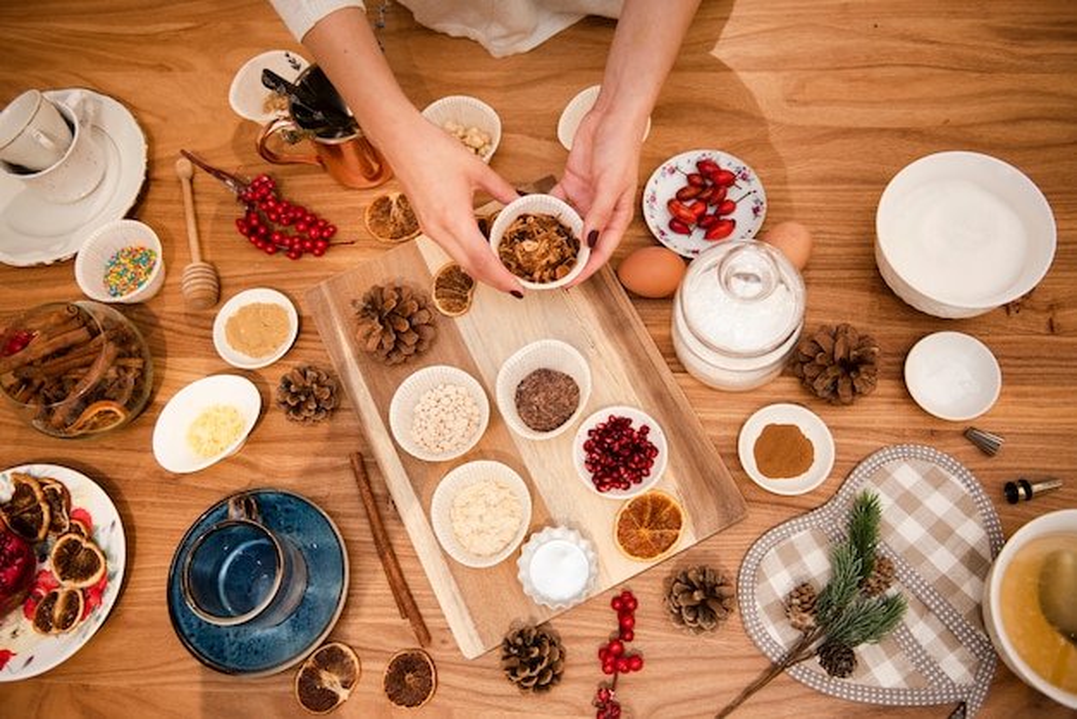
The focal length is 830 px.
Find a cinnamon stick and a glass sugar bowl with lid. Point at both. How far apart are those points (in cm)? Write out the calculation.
Cinnamon stick: pixel (389, 554), depth ≈ 67.4 cm
Glass sugar bowl with lid: pixel (738, 315), depth ≈ 63.1 cm
Gap across the image ≈ 33.4 cm
Depth gap = 67.4 - 63.1 = 4.3 cm
Distance = √(gap across the image² + depth gap²) = √(33.4² + 4.3²) = 33.7 cm
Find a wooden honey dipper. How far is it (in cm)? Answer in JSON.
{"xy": [196, 269], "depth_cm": 75.8}
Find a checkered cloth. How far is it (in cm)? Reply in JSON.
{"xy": [928, 578], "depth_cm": 63.3}
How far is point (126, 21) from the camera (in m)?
0.884
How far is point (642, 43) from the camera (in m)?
0.667
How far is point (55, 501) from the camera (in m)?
0.711
